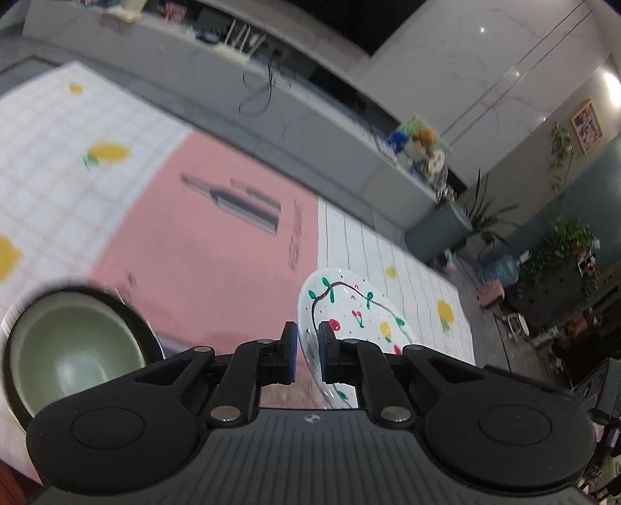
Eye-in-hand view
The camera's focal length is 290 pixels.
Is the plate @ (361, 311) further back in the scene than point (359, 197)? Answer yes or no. no
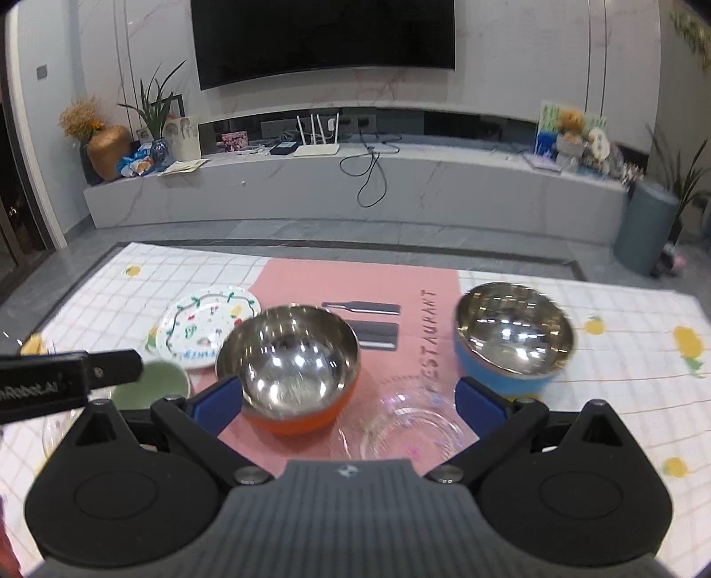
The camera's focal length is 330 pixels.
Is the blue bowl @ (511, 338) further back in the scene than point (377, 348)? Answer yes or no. no
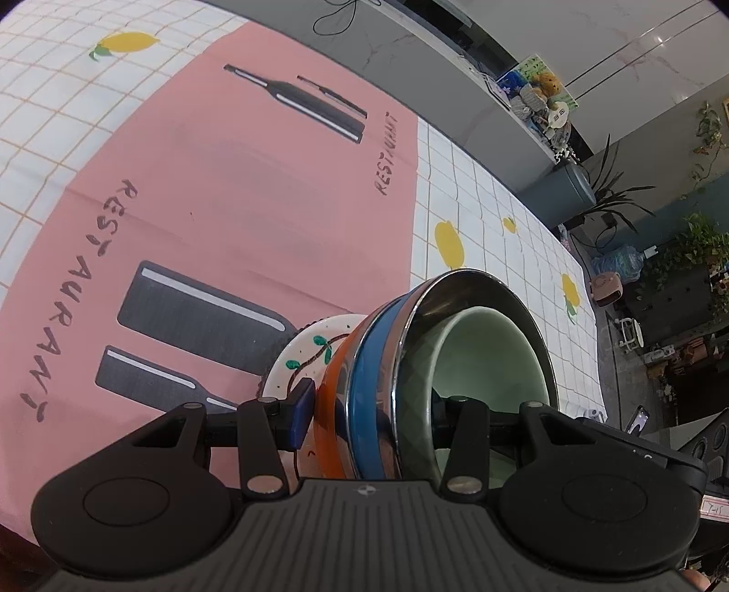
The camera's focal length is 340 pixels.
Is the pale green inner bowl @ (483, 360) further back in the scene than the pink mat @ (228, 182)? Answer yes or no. no
